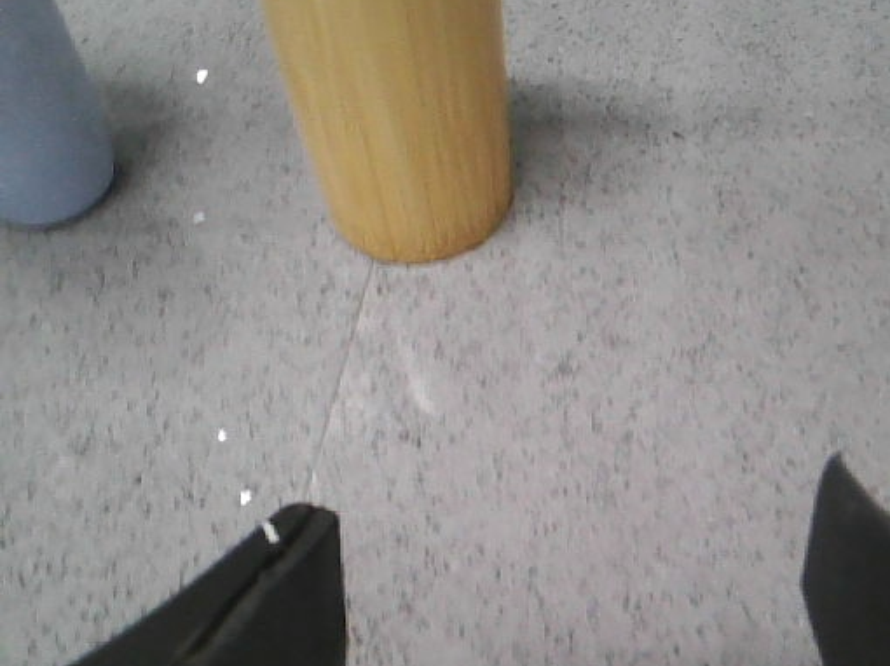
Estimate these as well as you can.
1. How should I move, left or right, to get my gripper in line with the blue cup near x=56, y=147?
left
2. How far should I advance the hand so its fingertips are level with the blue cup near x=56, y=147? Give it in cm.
~24.2 cm
